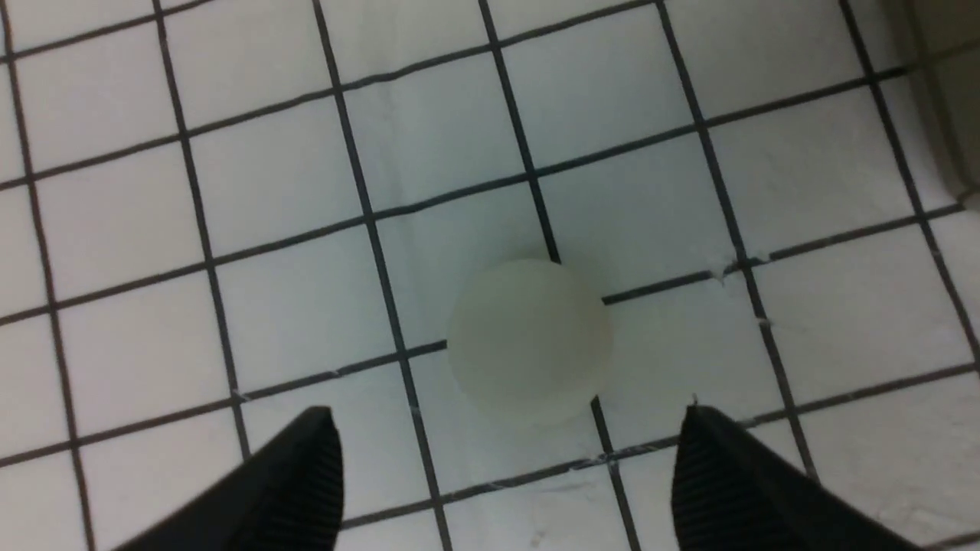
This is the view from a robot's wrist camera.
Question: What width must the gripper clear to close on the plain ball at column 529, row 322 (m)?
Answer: Approx. 0.041 m

